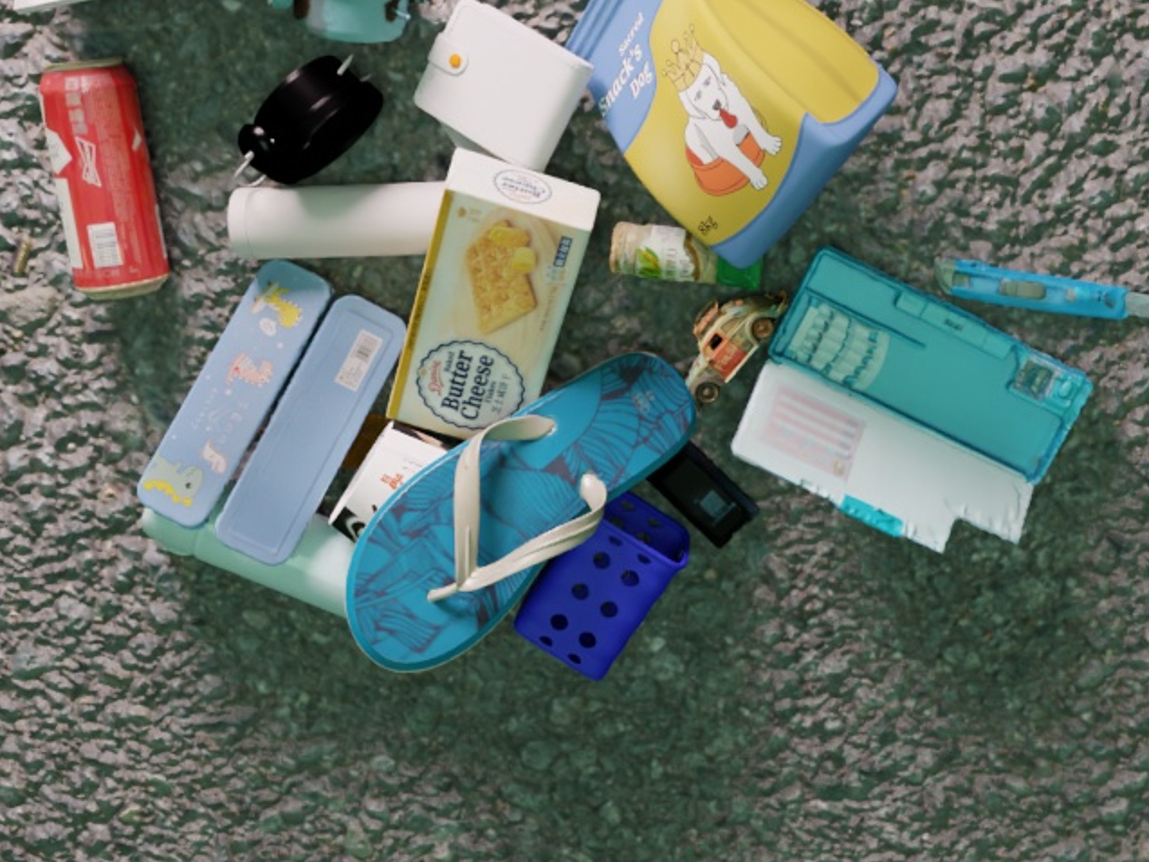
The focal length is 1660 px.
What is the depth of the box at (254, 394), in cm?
121.3
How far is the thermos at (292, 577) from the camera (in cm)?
125.4
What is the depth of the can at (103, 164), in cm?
119.4
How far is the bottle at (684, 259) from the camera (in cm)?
120.8
